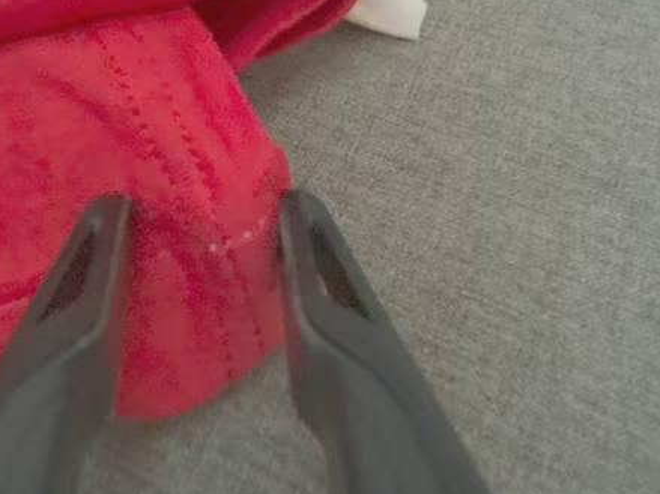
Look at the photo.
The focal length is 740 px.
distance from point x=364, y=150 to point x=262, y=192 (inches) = 1.9
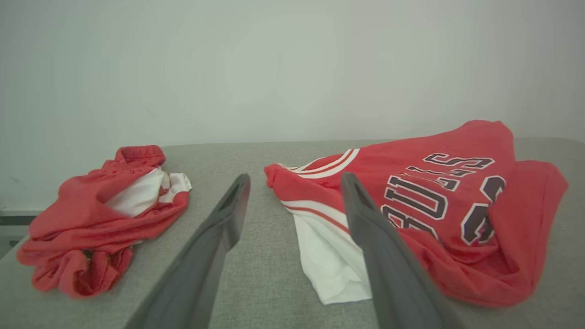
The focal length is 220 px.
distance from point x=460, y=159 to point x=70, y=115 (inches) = 32.3
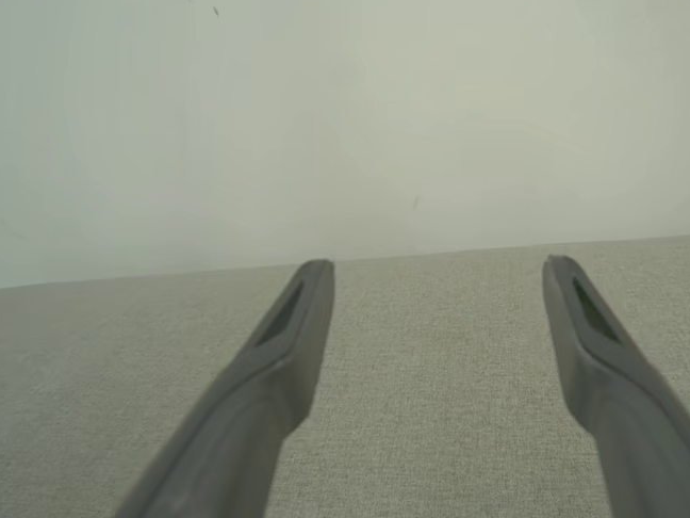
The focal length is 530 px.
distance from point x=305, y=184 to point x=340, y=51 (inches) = 6.6
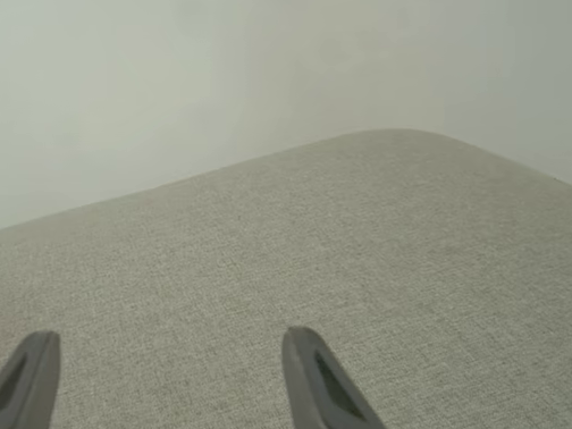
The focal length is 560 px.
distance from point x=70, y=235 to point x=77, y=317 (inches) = 4.7
